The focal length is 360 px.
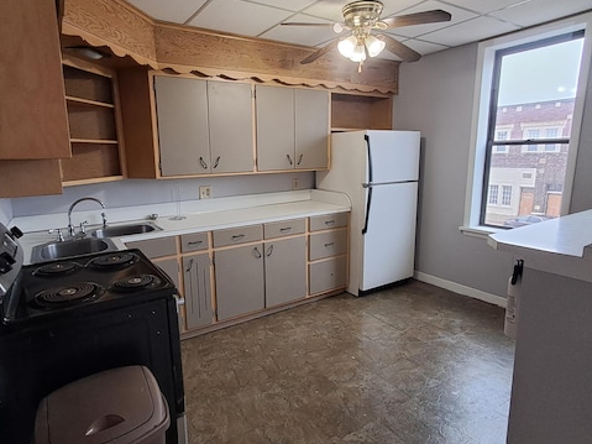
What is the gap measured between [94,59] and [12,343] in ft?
6.72

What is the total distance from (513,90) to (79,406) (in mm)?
3938

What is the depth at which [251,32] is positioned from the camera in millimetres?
2965

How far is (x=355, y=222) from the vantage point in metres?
3.61

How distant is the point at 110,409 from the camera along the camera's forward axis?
3.56 feet

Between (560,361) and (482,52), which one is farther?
(482,52)

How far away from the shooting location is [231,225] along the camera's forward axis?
2.92 metres

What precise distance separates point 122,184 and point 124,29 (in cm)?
121

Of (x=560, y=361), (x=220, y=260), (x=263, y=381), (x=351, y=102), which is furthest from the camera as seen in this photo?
(x=351, y=102)

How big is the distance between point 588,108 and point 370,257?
2030 mm

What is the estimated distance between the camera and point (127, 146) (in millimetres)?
2833

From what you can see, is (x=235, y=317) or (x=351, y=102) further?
(x=351, y=102)

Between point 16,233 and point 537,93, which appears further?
point 537,93

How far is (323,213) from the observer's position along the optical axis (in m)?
3.46

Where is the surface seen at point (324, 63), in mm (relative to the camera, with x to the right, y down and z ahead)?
(269, -1569, 3597)

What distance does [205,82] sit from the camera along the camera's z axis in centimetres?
292

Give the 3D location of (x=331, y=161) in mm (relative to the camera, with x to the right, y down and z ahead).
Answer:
(361, -634, 3804)

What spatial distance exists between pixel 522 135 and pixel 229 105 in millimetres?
2611

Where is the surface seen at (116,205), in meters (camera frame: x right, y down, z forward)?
(-1.52, -0.14, 2.93)

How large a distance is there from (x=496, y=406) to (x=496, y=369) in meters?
0.41

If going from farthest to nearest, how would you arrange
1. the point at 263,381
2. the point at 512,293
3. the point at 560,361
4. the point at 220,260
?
the point at 220,260 > the point at 263,381 > the point at 512,293 > the point at 560,361

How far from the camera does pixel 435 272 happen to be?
13.2 ft

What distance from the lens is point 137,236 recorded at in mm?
2500
